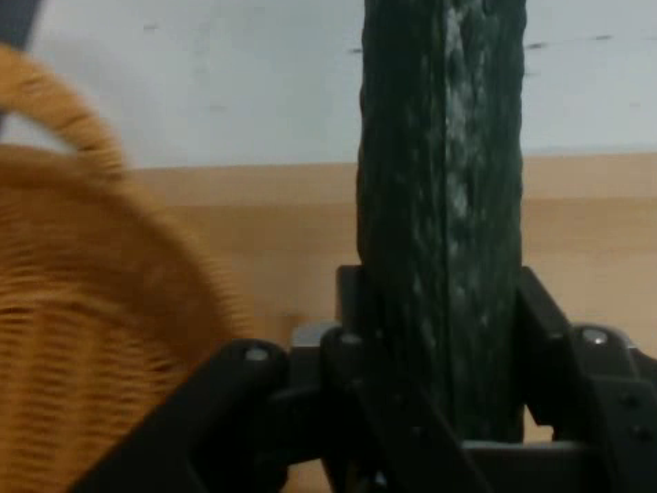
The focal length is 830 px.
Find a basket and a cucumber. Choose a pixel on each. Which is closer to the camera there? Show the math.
Basket: at (36, 303), depth ≈ 37.3 cm
Cucumber: at (443, 64), depth ≈ 15.0 cm
Comparison: 15.0 < 37.3
Closer to the camera: cucumber
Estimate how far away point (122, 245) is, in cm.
33.8
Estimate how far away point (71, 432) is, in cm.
34.3
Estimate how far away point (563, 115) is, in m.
0.381
